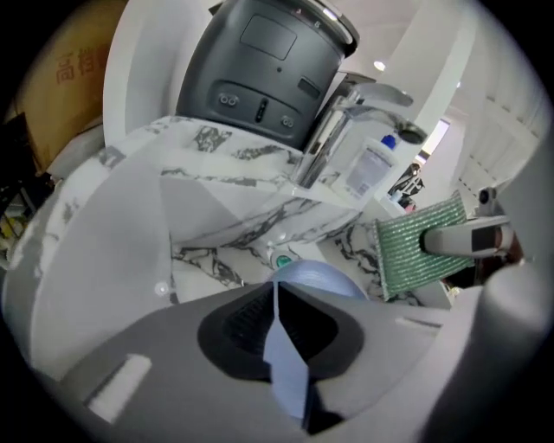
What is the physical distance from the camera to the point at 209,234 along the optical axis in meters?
0.180

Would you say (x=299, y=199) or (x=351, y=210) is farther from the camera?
(x=351, y=210)

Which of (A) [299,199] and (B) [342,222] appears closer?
(A) [299,199]

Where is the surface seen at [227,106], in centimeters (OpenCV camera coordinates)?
(-16.7, -36.0, 31.9)

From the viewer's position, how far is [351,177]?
246 millimetres

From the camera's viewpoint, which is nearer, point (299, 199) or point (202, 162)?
point (202, 162)

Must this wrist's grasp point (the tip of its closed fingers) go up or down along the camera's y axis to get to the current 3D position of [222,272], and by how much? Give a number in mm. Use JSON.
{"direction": "down", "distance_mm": 30}

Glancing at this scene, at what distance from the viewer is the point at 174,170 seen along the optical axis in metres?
0.109

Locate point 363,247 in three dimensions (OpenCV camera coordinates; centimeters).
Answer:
(21.5, 7.0, 29.4)

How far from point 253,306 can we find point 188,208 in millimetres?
131

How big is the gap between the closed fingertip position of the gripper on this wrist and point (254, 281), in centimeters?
10.9

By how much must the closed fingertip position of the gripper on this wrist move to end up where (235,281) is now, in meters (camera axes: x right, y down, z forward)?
(-0.076, 0.042, 0.074)

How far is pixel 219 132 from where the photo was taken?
0.151 metres

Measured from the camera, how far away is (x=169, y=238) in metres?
0.148

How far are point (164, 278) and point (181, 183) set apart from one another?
130 mm

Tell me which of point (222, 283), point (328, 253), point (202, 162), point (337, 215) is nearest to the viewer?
point (202, 162)

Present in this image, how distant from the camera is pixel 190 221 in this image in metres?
0.149

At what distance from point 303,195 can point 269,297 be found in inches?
5.77

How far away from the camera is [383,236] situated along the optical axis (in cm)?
10.5

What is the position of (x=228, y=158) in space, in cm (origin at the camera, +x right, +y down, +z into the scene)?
(-7.7, -9.3, 18.0)

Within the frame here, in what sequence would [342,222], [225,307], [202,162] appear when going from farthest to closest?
[342,222] → [202,162] → [225,307]

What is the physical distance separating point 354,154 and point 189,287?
0.379 metres

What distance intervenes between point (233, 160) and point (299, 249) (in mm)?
225

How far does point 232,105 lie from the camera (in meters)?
0.322

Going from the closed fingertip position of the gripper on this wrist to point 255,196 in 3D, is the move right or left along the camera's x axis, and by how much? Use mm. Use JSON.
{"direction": "left", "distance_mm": 38}

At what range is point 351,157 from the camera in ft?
0.800

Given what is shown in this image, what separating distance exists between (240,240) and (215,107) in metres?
0.422
